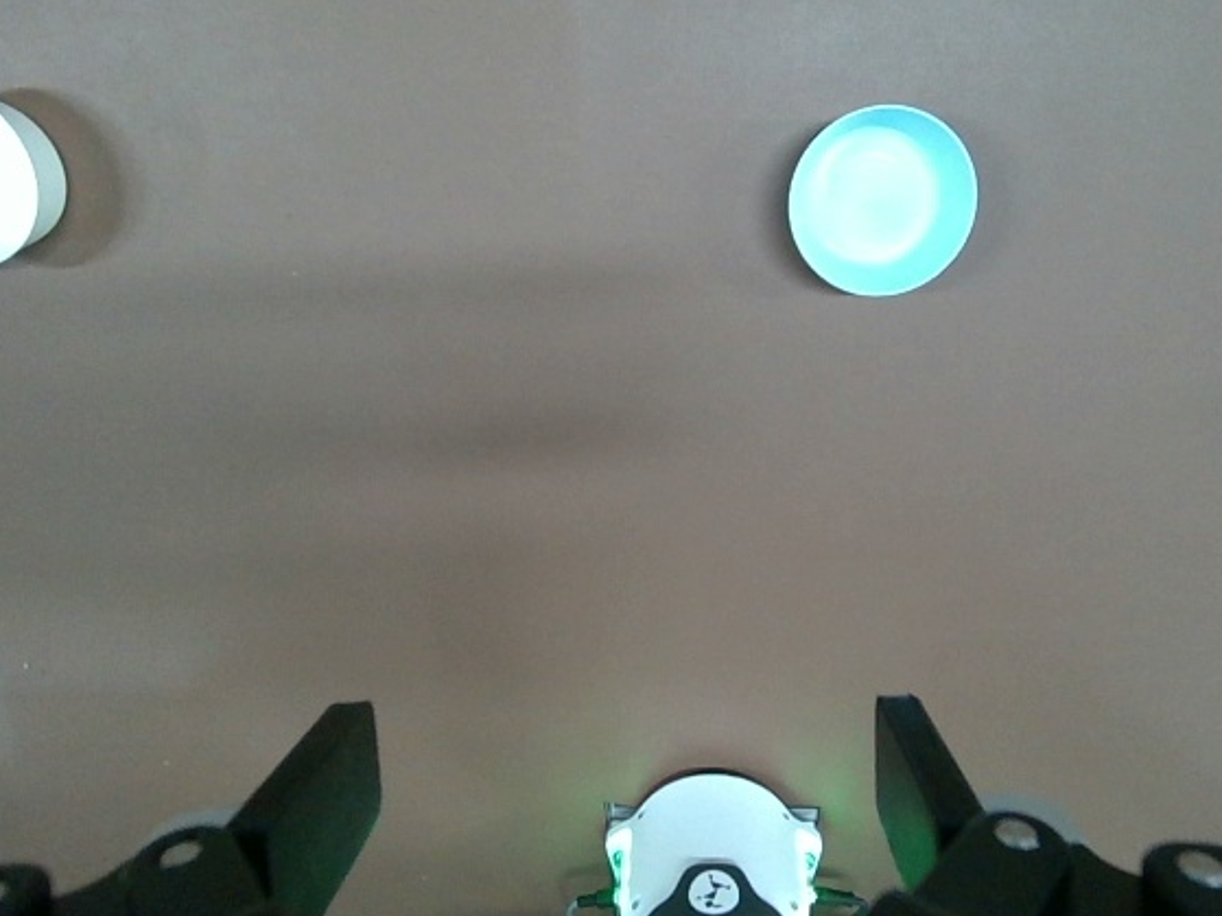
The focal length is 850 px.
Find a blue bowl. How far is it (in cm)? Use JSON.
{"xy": [886, 202], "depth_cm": 57.6}
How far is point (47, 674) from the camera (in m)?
0.714
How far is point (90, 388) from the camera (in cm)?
63.7
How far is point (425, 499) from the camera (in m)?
0.657
